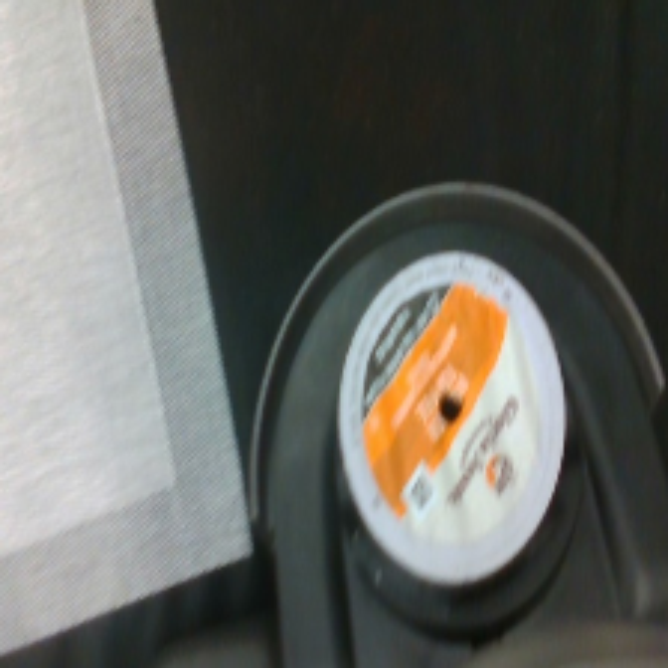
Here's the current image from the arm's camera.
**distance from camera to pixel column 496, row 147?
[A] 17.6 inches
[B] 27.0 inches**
[A]

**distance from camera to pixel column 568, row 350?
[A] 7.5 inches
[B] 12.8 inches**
[A]

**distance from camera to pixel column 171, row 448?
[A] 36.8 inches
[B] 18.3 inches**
[B]

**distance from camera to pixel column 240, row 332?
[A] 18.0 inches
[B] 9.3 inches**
[A]

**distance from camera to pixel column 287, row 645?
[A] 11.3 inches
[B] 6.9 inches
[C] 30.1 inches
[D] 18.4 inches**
[B]

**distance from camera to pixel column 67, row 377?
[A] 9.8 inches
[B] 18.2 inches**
[B]

